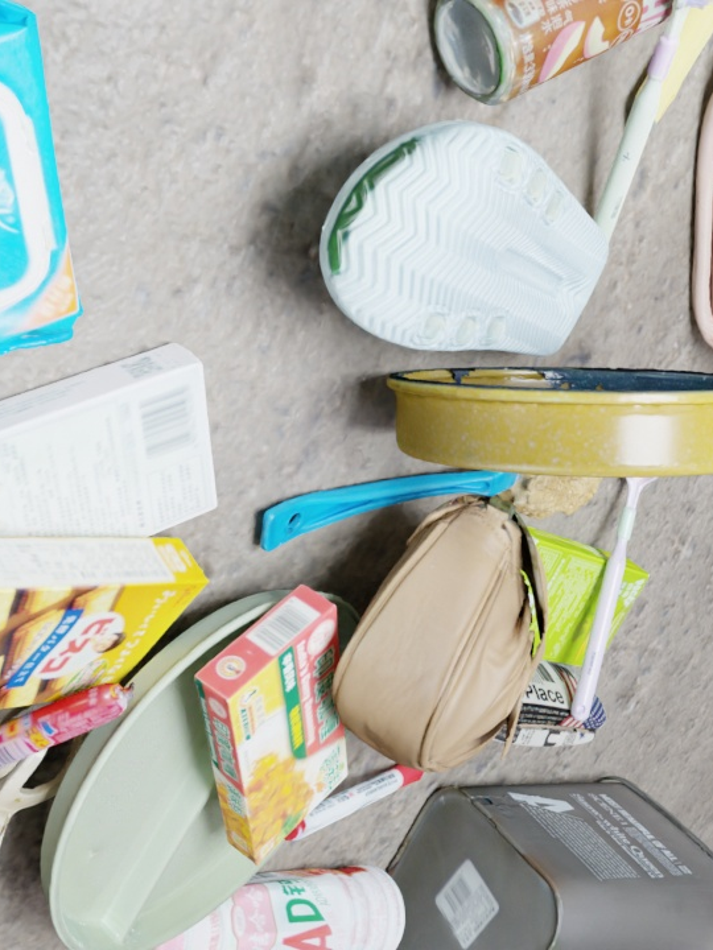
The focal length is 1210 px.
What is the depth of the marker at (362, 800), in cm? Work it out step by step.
Edge pixels: (286, 837), (418, 770)
Actual size across the view ≈ 9.6 cm
Apparent size = √((418 − 286)² + (837 − 770)²) = 148 px
Distance from the camera = focal length × actual size ÷ apparent size = 1210 × 9.6 ÷ 148 = 78.5 cm
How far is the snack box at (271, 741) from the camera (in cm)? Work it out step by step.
Edge pixels: (261, 615), (273, 851)
Actual size across the view ≈ 12.6 cm
Apparent size = √((273 − 261)² + (851 − 615)²) = 236 px
Distance from the camera = focal length × actual size ÷ apparent size = 1210 × 12.6 ÷ 236 = 64.6 cm
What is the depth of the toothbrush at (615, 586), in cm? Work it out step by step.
Edge pixels: (639, 477), (573, 726)
Actual size across the view ≈ 17.8 cm
Apparent size = √((639 − 573)² + (726 − 477)²) = 258 px
Distance from the camera = focal length × actual size ÷ apparent size = 1210 × 17.8 ÷ 258 = 83.5 cm
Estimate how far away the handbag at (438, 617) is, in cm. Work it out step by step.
Edge pixels: (515, 512), (381, 755)
Actual size across the view ≈ 15.8 cm
Apparent size = √((515 − 381)² + (755 − 512)²) = 277 px
Distance from the camera = focal length × actual size ÷ apparent size = 1210 × 15.8 ÷ 277 = 69.0 cm
